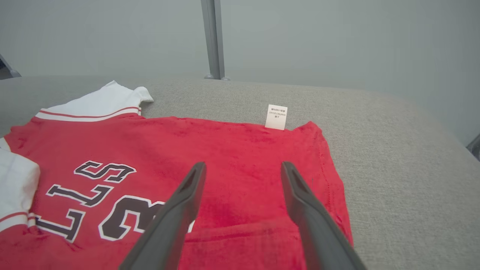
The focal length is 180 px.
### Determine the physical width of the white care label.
1.0 inches

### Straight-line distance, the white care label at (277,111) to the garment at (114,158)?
7.9 inches

